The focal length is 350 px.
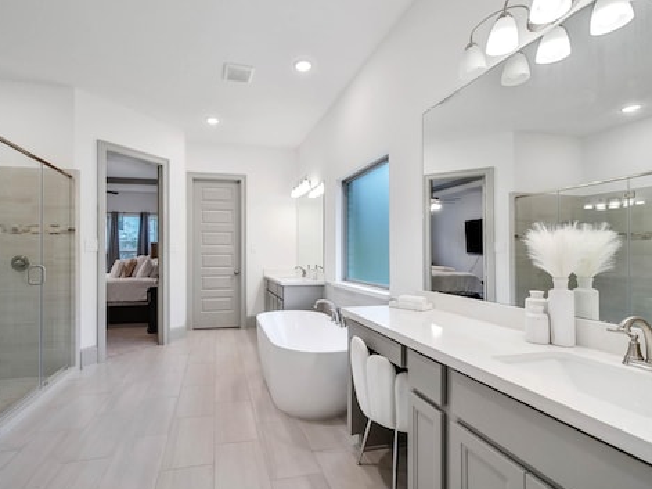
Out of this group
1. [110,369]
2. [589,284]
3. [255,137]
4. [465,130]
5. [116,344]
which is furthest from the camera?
[255,137]

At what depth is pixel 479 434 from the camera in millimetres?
1060

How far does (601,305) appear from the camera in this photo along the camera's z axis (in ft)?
4.30

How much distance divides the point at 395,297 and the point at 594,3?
1.82 m

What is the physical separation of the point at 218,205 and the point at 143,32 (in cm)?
286

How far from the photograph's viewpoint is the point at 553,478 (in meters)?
0.83

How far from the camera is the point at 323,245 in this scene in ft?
14.1

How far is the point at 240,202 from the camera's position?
17.5 ft

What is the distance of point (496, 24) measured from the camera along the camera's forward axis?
5.09 ft

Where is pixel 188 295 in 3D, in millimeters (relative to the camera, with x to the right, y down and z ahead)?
(-2062, 767, 4996)

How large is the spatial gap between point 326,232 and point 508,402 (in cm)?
326

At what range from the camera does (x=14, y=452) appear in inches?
73.3

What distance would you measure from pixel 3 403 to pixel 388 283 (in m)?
2.96

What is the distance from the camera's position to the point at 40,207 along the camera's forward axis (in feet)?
9.25

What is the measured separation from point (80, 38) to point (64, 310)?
7.94 feet

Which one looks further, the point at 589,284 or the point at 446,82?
the point at 446,82

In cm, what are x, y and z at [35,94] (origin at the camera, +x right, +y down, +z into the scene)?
(-284, -145, 318)

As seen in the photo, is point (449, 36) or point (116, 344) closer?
point (449, 36)

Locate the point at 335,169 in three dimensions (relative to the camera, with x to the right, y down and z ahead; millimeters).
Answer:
(84, -822, 3862)

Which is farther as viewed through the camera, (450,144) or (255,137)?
(255,137)

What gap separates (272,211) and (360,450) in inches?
158

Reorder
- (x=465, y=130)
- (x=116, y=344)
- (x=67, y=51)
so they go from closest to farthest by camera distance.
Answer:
(x=465, y=130), (x=67, y=51), (x=116, y=344)

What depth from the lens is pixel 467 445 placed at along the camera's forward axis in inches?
43.2
